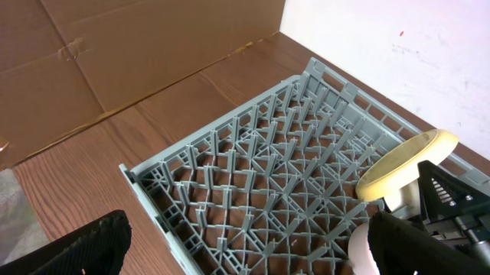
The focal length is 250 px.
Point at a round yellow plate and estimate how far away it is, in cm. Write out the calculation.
Pixel: (393, 172)
Opposite edges: (357, 195), (450, 133)
Apparent span = √((450 - 357)² + (195 - 133)²) = 112 px
True span ≈ 17.3 cm
Distance = focal length × true span / apparent span = 250 × 17.3 / 112 = 38.6 cm
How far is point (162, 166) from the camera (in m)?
0.474
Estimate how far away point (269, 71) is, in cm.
73.1
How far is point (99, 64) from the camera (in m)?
0.494
